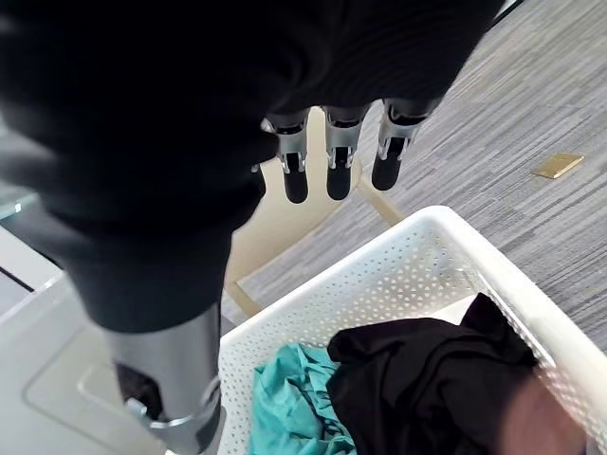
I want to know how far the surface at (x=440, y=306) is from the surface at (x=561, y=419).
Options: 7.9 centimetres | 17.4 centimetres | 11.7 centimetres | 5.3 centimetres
17.4 centimetres
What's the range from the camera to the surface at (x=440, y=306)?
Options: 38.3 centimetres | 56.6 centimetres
38.3 centimetres
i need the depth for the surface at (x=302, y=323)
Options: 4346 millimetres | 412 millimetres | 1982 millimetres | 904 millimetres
412 millimetres
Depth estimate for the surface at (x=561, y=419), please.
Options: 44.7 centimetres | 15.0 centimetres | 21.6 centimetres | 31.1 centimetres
21.6 centimetres
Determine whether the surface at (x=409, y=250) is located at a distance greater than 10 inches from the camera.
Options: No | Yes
Yes
